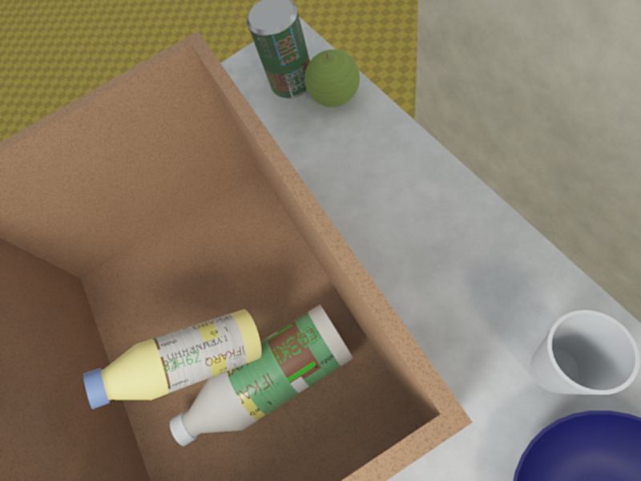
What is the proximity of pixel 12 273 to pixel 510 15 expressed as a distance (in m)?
0.779

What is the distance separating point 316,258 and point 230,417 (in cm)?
20.4

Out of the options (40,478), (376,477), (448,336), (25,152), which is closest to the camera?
(376,477)

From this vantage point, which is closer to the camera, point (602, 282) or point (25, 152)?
point (25, 152)

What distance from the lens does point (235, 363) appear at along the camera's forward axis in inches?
16.21

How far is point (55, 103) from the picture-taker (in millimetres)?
1954

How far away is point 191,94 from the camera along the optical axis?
1.507 ft

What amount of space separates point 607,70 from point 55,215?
73.9 cm

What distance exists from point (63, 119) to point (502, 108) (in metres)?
0.769

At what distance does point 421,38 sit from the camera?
37.99 inches

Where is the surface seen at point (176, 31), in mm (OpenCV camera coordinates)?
(-645, -937, 2011)

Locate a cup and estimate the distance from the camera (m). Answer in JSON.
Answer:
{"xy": [586, 356], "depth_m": 0.428}

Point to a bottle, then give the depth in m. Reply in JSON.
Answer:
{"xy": [265, 378], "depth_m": 0.433}

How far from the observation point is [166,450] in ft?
1.586

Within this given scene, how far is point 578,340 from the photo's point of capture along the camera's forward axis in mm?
423

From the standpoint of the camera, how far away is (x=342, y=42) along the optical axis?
1.810m

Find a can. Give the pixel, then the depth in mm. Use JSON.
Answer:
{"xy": [280, 46], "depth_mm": 568}

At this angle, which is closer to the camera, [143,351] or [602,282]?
[143,351]

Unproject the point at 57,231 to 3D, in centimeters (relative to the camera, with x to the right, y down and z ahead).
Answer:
(-29.8, -1.0, 50.7)

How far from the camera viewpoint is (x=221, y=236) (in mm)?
580
